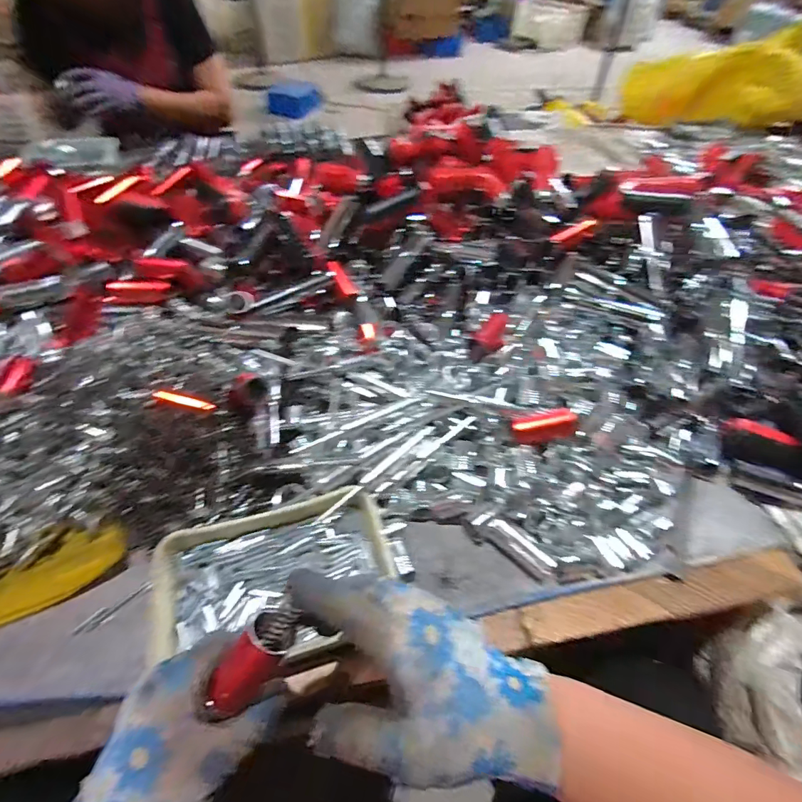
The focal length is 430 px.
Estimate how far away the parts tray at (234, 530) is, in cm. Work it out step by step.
Endpoints: (148, 608), (381, 521)
Real size ≈ 23.2 cm
Size in pixels = √((381 - 148)² + (608 - 521)²) = 249 px
Depth = focal length × real size / size in pixels = 430 × 23.2 / 249 = 40.1 cm
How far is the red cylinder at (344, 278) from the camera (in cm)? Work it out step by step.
Endpoints: (328, 261), (355, 296)
Real size ≈ 6.5 cm
Size in pixels = √((355 - 328)² + (296 - 261)²) = 44 px
Depth = focal length × real size / size in pixels = 430 × 6.5 / 44 = 63.5 cm
